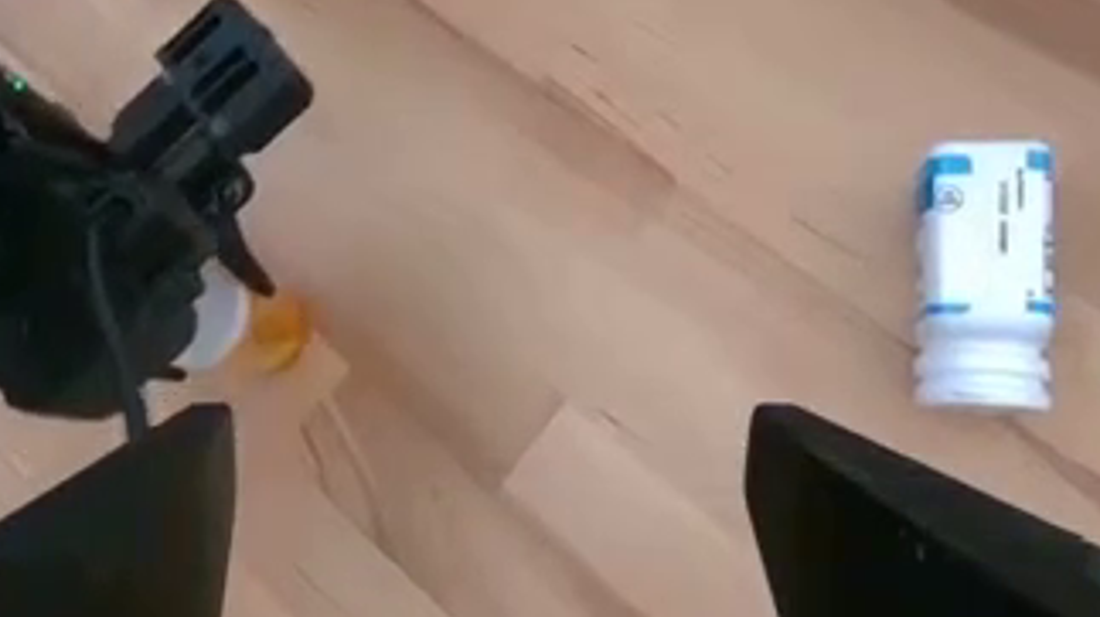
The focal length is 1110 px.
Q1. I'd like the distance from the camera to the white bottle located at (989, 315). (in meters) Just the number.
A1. 0.336

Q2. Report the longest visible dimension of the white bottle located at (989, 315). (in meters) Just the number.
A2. 0.083

